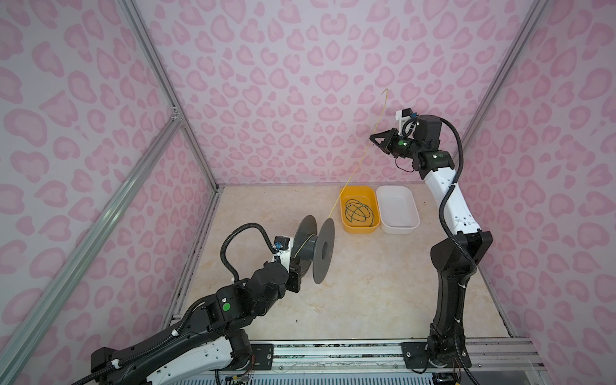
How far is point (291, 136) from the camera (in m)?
1.060
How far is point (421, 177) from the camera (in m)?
0.667
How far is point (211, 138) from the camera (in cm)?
105.7
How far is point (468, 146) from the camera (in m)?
1.060
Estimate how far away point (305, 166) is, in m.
1.189
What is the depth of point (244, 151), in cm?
111.2
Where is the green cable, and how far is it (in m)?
(356, 210), 1.108 m
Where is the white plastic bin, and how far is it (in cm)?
(396, 202), 118.6 cm
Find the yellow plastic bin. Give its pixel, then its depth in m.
(360, 212), 1.118 m
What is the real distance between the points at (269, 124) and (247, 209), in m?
0.405
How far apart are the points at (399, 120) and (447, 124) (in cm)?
14.0
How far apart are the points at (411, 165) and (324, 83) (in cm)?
58.0
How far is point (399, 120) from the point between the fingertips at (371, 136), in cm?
10.6
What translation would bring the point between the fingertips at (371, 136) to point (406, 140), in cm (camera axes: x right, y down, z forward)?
8.2, 4.0, -10.3
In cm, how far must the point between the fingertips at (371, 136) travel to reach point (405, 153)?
15.0
